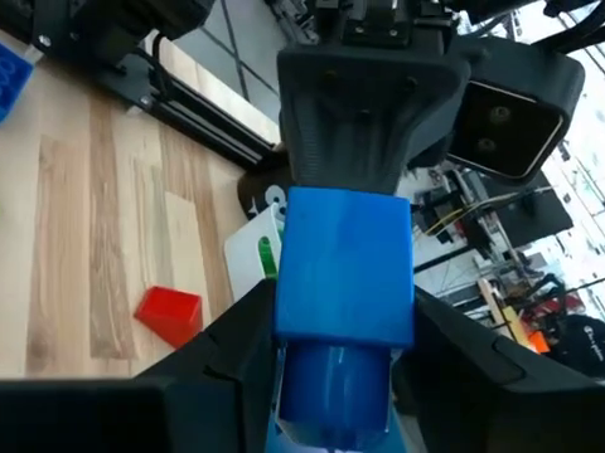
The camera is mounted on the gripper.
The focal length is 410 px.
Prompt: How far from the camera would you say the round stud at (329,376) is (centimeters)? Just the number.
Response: 8.6

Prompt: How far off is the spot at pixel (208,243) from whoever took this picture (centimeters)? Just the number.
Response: 47.2

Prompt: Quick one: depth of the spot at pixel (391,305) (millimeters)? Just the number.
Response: 90

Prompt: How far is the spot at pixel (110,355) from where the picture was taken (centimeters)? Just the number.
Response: 30.9

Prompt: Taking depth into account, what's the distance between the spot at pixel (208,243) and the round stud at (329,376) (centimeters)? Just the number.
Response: 40.3

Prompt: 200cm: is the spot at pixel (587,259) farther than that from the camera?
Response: yep

